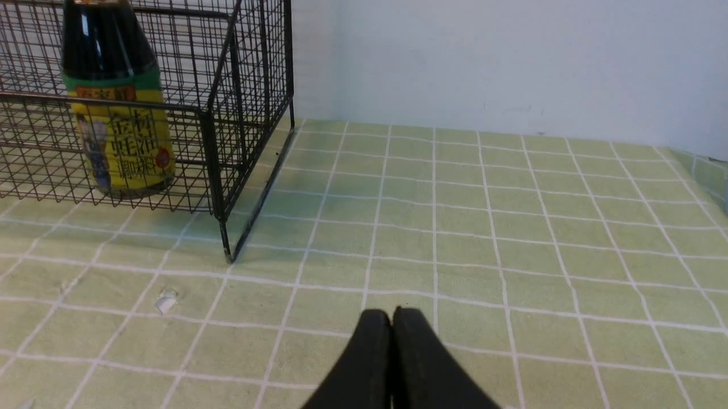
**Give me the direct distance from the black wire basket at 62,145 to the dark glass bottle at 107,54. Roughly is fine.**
0.23 m

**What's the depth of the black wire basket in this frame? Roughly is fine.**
0.50 m

